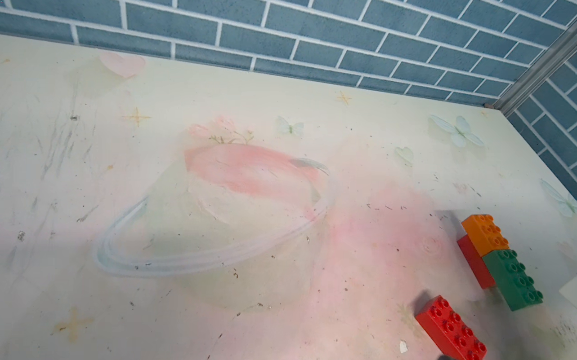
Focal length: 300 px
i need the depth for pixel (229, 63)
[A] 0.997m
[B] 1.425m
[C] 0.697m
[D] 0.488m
[D]
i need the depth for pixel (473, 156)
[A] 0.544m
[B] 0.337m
[A]
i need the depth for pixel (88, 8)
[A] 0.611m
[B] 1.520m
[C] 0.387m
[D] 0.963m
[C]
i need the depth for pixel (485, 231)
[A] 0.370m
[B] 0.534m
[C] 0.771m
[A]
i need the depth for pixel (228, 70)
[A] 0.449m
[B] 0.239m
[A]
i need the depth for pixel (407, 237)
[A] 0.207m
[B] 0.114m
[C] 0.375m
[C]
